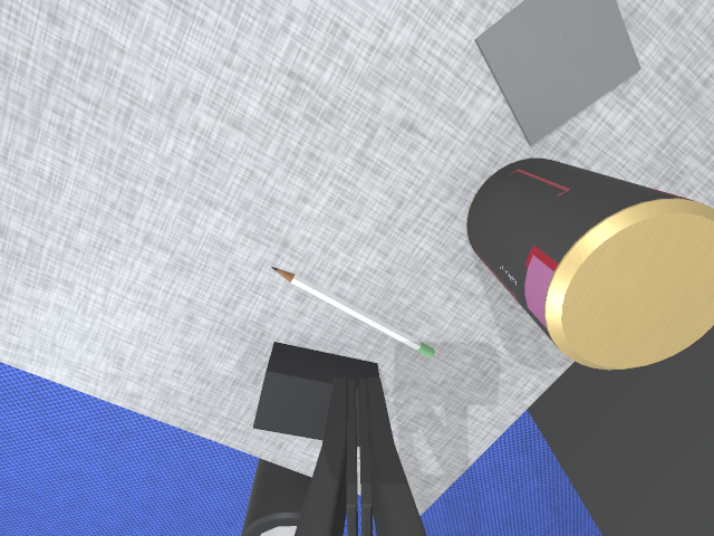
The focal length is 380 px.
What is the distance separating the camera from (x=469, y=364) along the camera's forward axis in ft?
0.952

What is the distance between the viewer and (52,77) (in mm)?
202

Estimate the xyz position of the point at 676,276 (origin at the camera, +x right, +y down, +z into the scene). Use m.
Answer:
(0.118, 0.003, 0.139)

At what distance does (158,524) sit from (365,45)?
1.891m

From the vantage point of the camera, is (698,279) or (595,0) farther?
(595,0)

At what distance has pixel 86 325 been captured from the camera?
10.38 inches

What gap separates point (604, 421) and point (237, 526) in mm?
1499

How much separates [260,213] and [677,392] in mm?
620

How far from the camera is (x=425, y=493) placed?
0.349 meters

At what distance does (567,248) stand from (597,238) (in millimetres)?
10

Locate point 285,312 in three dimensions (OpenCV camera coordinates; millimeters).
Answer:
(-51, 31, 265)

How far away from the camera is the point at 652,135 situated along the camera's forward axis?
226mm

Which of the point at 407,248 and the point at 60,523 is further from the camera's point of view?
the point at 60,523

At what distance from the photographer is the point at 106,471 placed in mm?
1366

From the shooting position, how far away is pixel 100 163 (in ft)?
0.723

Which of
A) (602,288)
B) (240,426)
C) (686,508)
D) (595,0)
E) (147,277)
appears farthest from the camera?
(686,508)

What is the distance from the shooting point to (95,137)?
0.215m
